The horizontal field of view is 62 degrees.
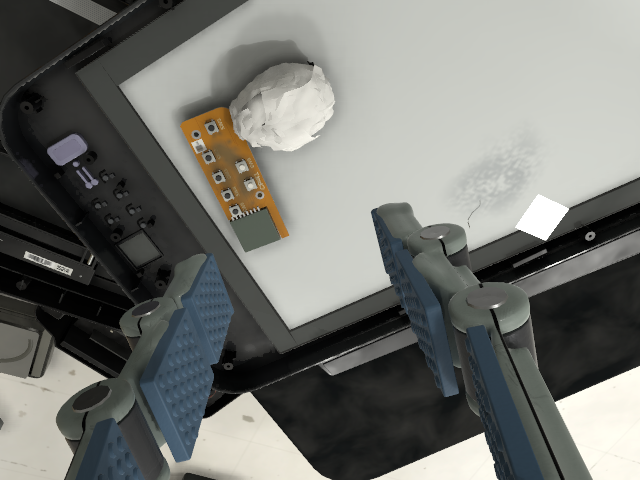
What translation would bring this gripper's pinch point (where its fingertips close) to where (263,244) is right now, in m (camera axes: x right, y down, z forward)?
(-0.029, -0.012, 0.163)

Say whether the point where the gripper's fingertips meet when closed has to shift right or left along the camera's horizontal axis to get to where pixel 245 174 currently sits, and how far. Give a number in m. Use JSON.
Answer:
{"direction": "left", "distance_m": 0.037}

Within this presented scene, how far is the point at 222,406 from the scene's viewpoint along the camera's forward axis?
1082 mm

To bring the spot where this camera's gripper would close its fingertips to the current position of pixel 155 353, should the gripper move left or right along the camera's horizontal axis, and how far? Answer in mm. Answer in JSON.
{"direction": "left", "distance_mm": 33}

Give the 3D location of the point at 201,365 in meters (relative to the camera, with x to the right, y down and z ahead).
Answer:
(-0.033, 0.035, 0.148)

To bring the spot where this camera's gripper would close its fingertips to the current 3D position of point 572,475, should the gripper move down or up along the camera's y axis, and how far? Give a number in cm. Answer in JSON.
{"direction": "down", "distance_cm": 1.8}

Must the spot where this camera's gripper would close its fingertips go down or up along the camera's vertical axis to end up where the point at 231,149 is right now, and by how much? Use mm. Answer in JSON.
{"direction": "up", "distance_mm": 66}

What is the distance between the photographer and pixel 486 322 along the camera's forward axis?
10.3cm

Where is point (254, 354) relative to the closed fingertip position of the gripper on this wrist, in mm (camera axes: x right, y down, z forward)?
(-41, 68, 219)

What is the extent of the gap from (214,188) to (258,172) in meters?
0.028

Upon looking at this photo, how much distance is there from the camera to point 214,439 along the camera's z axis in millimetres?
1281

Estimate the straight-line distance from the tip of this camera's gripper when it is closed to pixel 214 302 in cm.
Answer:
2.9

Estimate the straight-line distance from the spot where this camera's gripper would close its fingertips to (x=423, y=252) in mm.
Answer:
45

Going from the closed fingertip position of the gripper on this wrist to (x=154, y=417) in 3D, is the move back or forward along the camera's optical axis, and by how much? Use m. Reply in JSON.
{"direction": "back", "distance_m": 0.040}

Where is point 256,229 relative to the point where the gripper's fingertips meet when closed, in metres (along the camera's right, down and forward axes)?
(-0.033, -0.021, 0.158)

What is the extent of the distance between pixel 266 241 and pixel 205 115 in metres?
0.084

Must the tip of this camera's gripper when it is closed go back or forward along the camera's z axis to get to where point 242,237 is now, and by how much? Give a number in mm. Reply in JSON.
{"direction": "forward", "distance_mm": 159}

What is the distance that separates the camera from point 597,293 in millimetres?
405

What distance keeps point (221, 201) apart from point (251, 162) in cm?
3.1

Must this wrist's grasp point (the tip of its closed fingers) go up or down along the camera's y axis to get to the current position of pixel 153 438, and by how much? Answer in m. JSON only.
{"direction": "down", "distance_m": 0.030}
